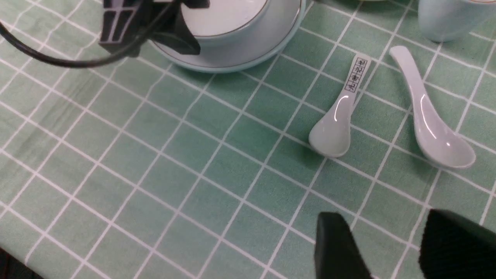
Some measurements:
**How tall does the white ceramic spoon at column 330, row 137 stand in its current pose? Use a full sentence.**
In this pose, the height of the white ceramic spoon at column 330, row 137 is 2.5cm.

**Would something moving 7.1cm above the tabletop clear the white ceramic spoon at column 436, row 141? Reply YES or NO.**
YES

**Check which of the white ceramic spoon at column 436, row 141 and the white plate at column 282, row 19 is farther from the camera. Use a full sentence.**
Of the white ceramic spoon at column 436, row 141 and the white plate at column 282, row 19, the camera is farther from the white plate.

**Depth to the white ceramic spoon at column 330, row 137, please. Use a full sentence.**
The z-distance from the camera to the white ceramic spoon at column 330, row 137 is 33.0cm.

